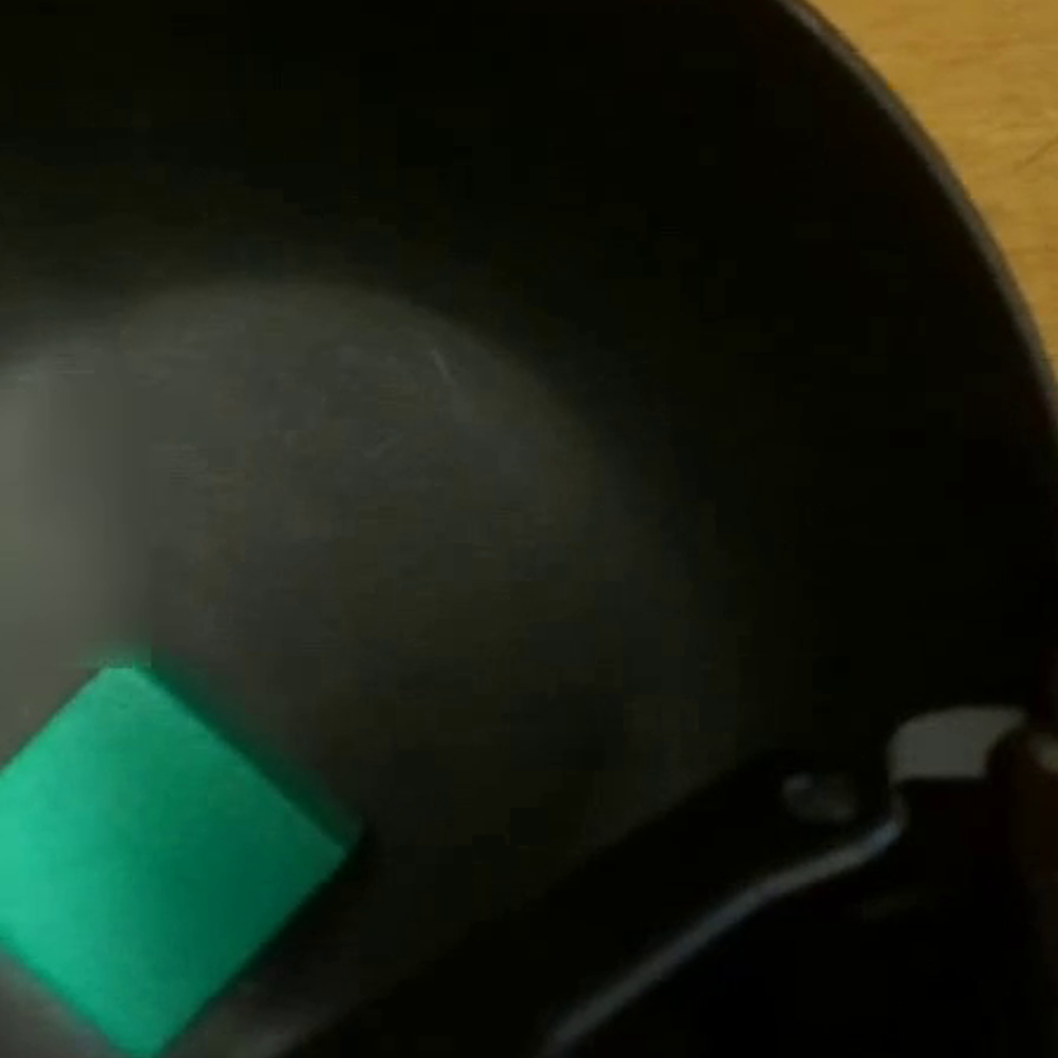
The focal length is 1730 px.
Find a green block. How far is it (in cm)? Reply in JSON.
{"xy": [140, 860], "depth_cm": 20.2}
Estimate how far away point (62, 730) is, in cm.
20.1
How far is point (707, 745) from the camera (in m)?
0.216
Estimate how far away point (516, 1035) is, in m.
0.096
